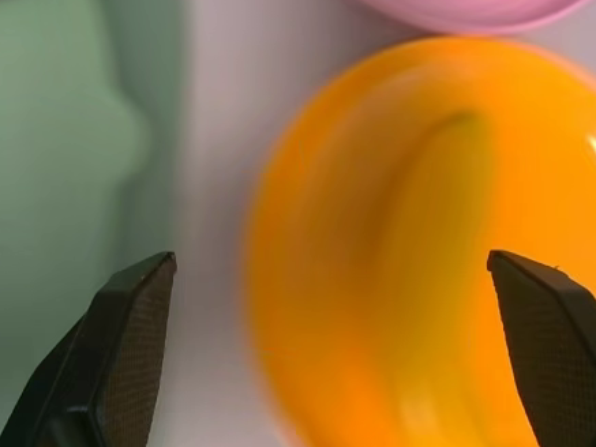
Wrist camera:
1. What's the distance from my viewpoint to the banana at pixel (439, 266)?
Around 228mm.
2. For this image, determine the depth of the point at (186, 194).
I'd say 214mm.
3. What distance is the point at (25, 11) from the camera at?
I'd say 205mm.
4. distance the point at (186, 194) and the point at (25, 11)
I'd say 92mm.
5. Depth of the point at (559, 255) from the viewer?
Its depth is about 244mm.
